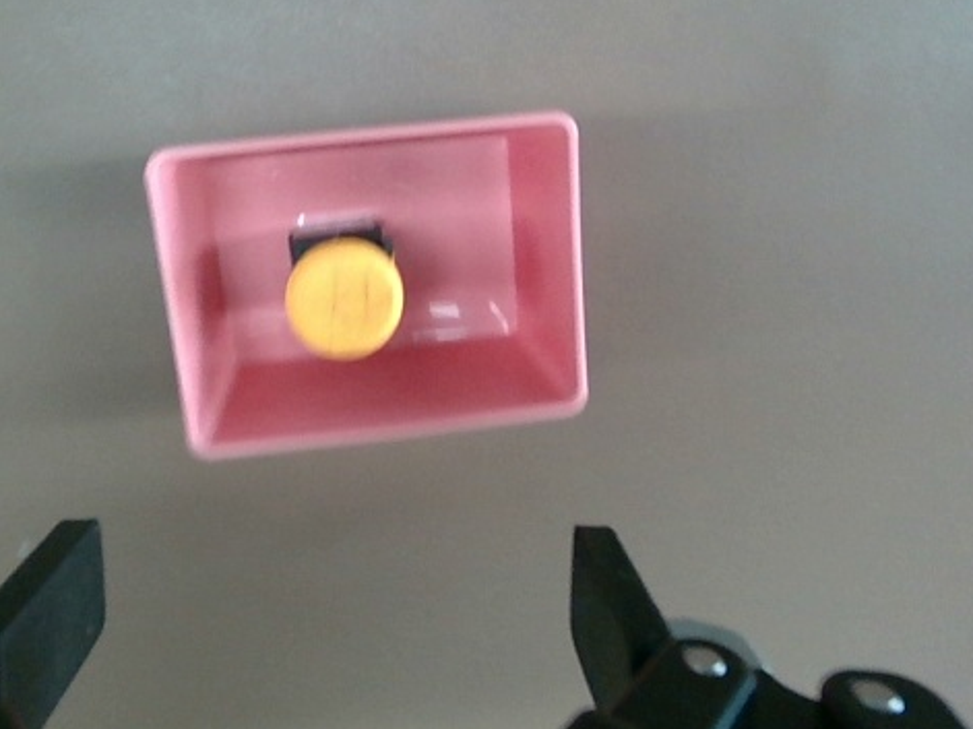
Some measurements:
distance from fingertips to the pink bin at (567,273), in cm? Answer: 15.7 cm.
